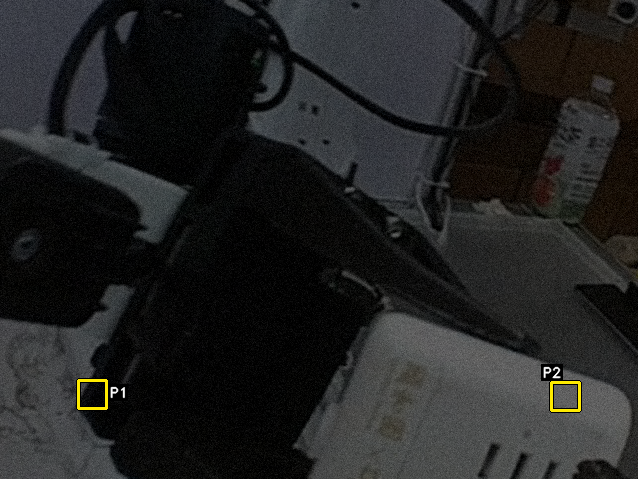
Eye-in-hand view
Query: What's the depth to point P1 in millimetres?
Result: 183 millimetres, roughly.
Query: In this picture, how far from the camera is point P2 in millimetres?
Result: Roughly 123 millimetres from the viewpoint.
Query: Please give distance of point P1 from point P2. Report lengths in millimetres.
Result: Looks like 128 millimetres.
